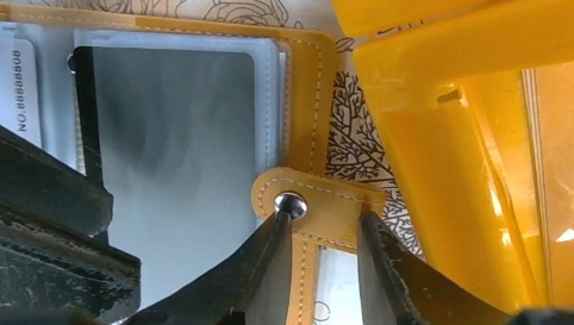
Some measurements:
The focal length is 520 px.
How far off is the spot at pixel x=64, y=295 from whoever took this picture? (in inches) 4.5in
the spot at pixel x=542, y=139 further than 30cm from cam no
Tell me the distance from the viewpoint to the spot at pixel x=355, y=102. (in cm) 14.9cm
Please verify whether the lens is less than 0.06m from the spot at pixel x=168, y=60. no
